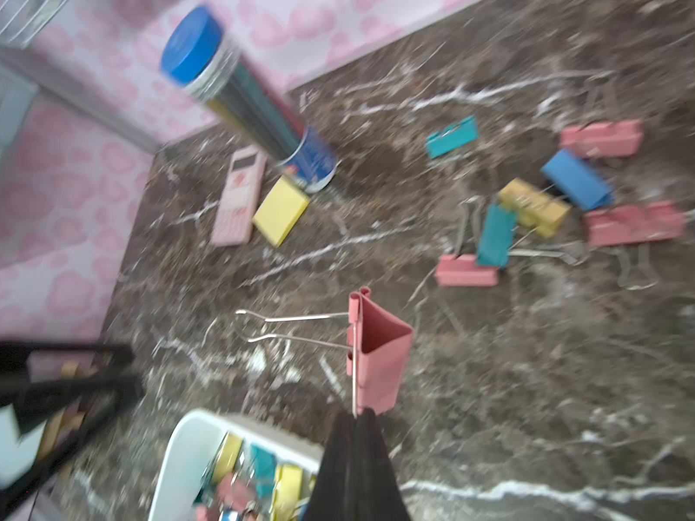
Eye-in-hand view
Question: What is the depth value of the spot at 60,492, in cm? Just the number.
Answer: 52.8

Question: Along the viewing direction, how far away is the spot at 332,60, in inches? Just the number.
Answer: 19.1

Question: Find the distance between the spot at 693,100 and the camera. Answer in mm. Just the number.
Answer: 230

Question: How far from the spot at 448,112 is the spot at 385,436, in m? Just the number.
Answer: 0.333

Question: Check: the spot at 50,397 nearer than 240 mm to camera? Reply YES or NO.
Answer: YES

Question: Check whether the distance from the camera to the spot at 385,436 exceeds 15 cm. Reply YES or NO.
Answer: YES

